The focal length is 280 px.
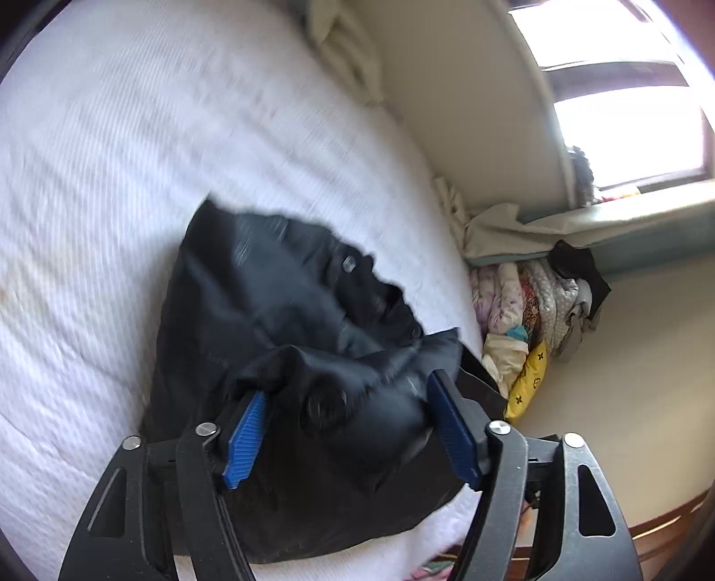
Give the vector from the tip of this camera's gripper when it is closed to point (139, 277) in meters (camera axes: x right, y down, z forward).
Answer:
(-0.155, -0.054, 0.030)

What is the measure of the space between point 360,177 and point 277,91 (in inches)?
8.33

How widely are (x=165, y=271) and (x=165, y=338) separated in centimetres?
6.3

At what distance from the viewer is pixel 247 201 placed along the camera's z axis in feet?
0.854

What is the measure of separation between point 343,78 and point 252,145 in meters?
0.387

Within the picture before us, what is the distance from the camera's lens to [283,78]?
331mm

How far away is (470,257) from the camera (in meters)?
0.875

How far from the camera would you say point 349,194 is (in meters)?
0.416

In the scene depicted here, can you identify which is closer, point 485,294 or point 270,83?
point 270,83

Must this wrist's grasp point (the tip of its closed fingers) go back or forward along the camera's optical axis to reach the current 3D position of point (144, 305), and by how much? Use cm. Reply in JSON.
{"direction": "forward", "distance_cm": 3.0}

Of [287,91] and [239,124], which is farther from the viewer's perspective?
[287,91]

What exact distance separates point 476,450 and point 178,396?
15.7cm

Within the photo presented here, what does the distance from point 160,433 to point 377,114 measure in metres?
0.771

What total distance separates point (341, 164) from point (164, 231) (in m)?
0.319

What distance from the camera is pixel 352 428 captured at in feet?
0.315

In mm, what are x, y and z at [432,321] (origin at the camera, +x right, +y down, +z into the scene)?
(176, 36, 565)

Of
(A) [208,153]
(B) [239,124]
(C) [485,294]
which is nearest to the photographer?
(A) [208,153]

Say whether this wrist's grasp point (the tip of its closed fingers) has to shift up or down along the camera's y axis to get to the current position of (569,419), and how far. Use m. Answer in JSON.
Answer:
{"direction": "down", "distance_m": 0.476}

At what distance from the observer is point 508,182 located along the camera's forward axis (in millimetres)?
808

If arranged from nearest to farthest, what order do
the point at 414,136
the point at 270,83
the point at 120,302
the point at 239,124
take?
the point at 120,302 < the point at 239,124 < the point at 270,83 < the point at 414,136

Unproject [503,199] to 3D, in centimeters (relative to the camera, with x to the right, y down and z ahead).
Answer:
(58.7, -39.8, 87.4)

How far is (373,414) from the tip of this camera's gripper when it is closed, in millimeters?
34

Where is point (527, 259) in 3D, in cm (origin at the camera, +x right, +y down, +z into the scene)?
(65.3, -16.2, 84.3)

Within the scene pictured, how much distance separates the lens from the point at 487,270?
918mm

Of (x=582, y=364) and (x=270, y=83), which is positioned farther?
(x=582, y=364)

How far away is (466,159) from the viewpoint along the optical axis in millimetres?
786

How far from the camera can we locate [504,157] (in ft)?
2.399
